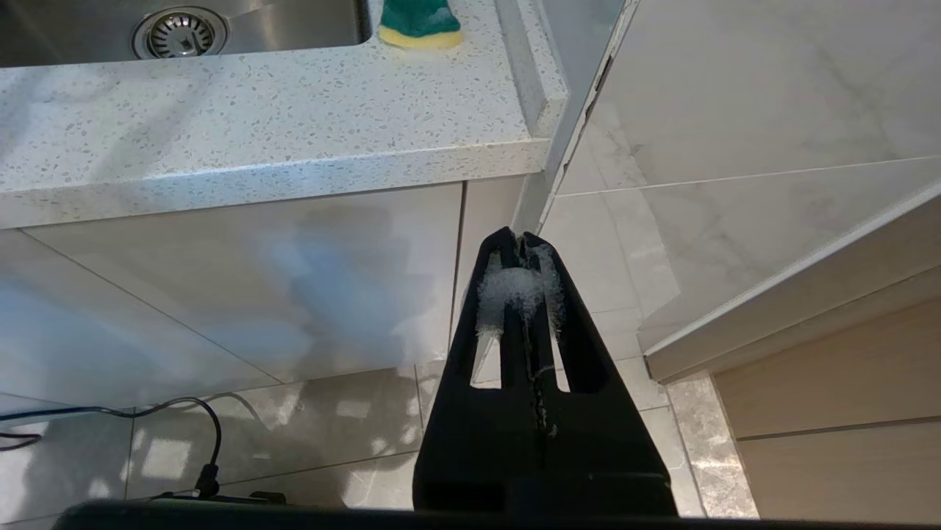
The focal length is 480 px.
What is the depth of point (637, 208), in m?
0.382
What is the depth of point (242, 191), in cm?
30.0
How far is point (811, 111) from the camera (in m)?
0.291
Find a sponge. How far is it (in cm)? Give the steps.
Location: (419, 23)
Edges: (379, 24), (459, 24)
Span in the image = 459 - 379 = 80 px
Physical span: about 5.4 cm
Distance from the camera = focal length * physical span / span in the image = 480 * 5.4 / 80 = 32.4 cm
